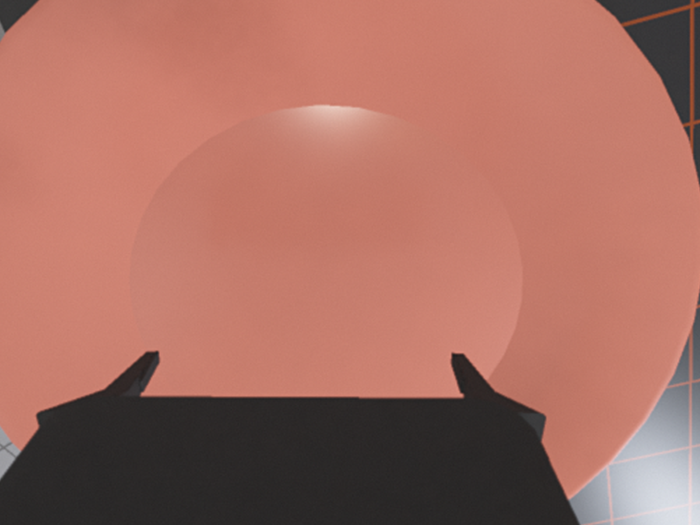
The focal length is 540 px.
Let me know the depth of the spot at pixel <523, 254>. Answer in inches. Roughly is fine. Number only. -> 8
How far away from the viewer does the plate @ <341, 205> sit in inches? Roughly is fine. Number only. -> 8
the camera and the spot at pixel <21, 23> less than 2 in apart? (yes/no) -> No
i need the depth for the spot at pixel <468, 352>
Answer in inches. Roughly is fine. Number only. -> 9
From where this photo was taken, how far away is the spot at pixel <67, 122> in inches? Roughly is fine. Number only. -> 7
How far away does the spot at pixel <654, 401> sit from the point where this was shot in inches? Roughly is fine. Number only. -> 8
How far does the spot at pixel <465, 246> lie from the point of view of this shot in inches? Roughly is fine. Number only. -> 8
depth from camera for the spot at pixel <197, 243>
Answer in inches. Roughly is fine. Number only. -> 8
